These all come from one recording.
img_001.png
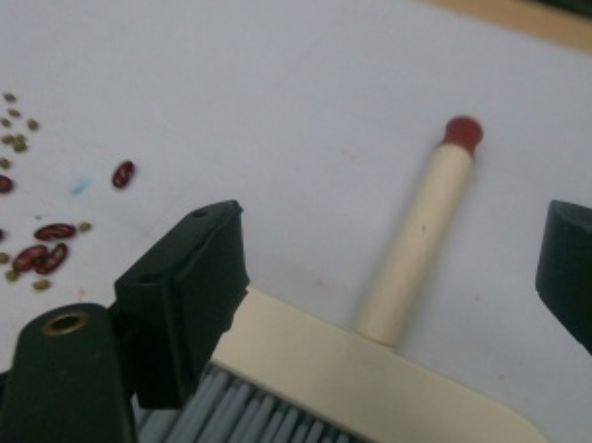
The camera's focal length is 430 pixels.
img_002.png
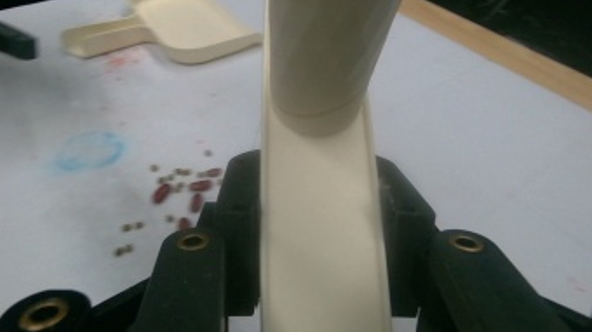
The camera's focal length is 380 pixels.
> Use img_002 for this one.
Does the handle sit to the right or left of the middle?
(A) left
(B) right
(A)
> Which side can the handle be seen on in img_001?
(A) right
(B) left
(A)
